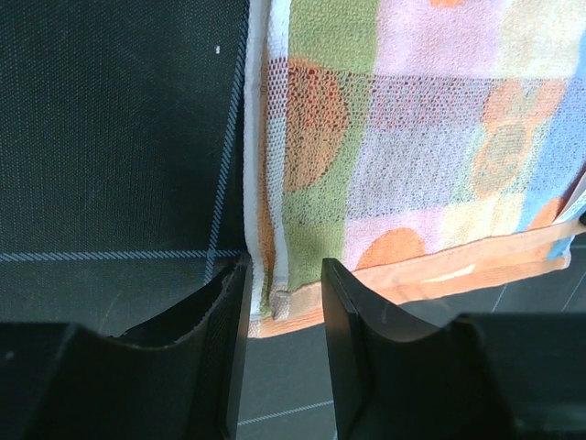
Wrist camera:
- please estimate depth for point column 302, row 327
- About 17.3 cm
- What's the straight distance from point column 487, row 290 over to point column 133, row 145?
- About 23.2 cm
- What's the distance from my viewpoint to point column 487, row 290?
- About 24.0 cm
